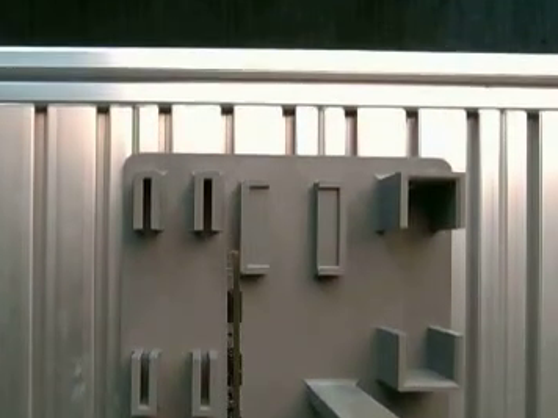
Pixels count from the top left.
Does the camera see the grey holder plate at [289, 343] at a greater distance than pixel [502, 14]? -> No.
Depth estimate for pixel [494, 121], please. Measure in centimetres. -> 42.6
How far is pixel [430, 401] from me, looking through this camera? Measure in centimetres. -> 39.9
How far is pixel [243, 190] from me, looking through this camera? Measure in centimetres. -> 37.8
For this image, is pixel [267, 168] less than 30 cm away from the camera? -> No.
